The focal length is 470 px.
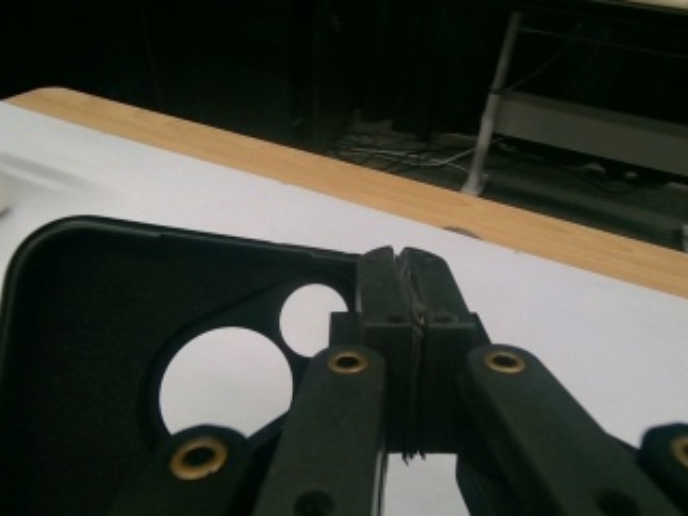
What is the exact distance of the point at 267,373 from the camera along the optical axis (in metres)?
0.25

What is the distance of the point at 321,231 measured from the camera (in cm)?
35.2

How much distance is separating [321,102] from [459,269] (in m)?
1.33

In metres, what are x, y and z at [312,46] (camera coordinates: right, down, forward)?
(-0.092, -0.636, 1.404)

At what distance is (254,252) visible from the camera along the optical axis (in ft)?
0.30

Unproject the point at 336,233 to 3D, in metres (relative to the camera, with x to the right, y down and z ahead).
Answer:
(-0.005, -0.018, 0.350)

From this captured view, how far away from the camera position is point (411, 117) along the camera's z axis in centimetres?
203.0

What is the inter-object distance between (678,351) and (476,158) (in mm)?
1405

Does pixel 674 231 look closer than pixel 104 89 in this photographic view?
No

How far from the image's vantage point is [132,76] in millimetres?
1350

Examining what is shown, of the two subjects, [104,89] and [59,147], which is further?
[104,89]

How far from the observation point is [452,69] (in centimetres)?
187.2

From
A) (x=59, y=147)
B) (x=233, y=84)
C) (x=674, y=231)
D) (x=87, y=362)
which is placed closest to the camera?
(x=87, y=362)

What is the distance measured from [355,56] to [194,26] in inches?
27.47

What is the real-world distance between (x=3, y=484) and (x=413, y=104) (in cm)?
206.1

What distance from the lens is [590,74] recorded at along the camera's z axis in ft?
5.28

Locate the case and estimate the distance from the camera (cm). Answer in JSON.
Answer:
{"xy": [87, 355], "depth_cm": 8.1}

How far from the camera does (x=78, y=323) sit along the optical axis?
0.08 metres
